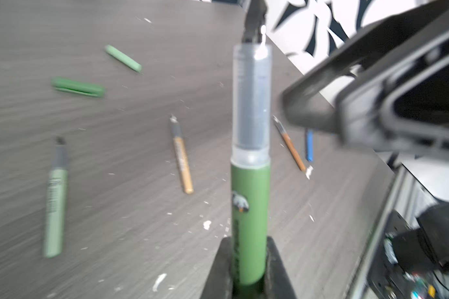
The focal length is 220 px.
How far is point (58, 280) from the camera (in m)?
0.20
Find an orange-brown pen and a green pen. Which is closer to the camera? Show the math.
Orange-brown pen: pixel (294, 152), depth ≈ 43.6 cm
Green pen: pixel (56, 187), depth ≈ 22.5 cm
Compare the depths: 22.5 < 43.6
Closer: green pen
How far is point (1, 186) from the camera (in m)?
0.21
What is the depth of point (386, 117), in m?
0.06
